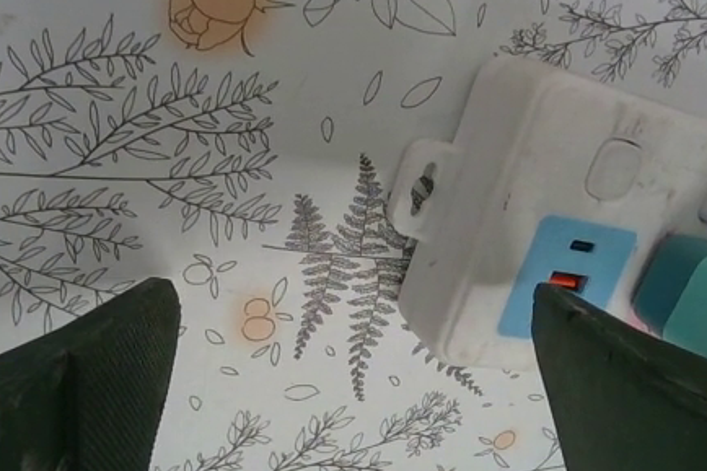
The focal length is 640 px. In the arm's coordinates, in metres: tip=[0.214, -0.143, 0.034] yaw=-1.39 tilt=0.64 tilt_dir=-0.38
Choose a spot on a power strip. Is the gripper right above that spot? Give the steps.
Power strip: at (566, 175)
Spot straight below the gripper: (317, 253)
Gap right in the image ≈ 0.052 m
Gap up in the image ≈ 0.025 m
Image right, in the arm's axes = (cos(yaw), sin(yaw)) = (cos(-1.39), sin(-1.39)) = (0.180, -0.984)
Image up, in the arm's axes = (-sin(yaw), cos(yaw)) = (0.984, 0.180)
Move = gap right × image right + gap up × image up = 0.052 × (0.180, -0.984) + 0.025 × (0.984, 0.180) = (0.034, -0.047) m
Goal = tip + move = (0.214, -0.143) + (0.034, -0.047) = (0.248, -0.190) m
Distance to move = √(0.034² + (-0.047)²) = 0.058 m
Lined up (within 0.02 m)? 0.058 ≥ 0.02, so no
